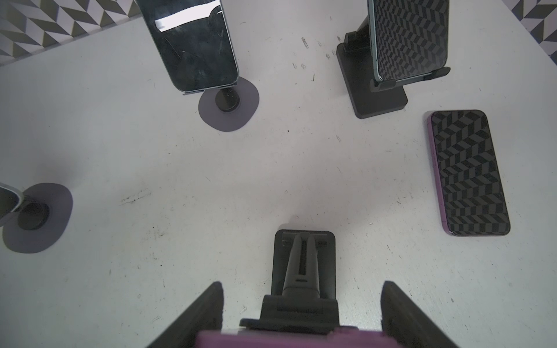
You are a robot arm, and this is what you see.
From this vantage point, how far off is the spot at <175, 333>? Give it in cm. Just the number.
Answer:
6.2
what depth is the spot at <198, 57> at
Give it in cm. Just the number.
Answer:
19.7
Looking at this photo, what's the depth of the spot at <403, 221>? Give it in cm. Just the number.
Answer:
23.1
